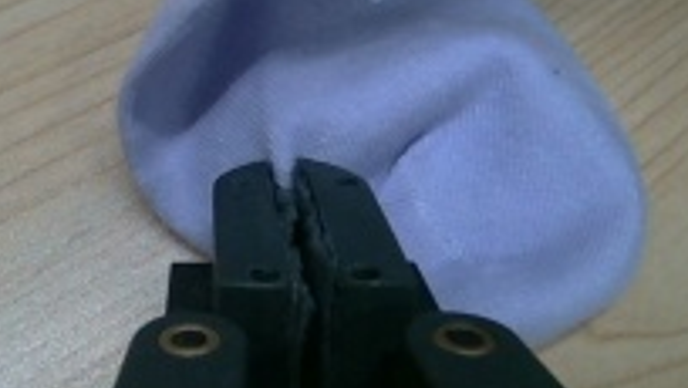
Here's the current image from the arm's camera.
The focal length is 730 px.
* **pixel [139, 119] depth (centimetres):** 10.0
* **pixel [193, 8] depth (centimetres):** 10.9
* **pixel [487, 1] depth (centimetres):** 12.5
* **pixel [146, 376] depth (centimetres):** 6.4
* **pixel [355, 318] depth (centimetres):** 7.6
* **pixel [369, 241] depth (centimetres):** 8.3
